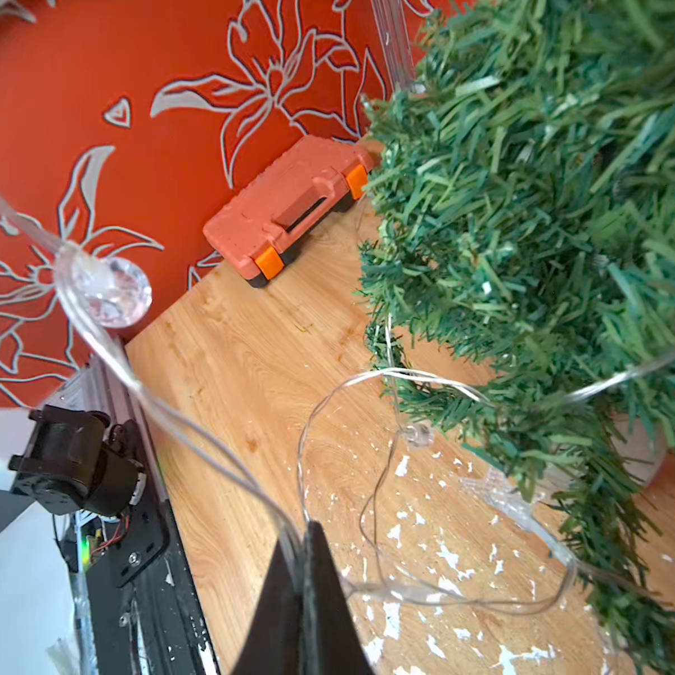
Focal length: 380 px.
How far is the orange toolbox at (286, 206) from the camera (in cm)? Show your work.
Physical size ~ 26.9 cm
Edges: (228, 262), (354, 144)
Apparent size = sqrt((354 - 228)**2 + (262 - 144)**2) = 173 px
Depth = focal length * physical size / apparent size = 380 * 26.9 / 173 = 59.1 cm
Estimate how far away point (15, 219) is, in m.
0.552
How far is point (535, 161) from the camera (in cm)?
12.7
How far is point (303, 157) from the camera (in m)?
0.664
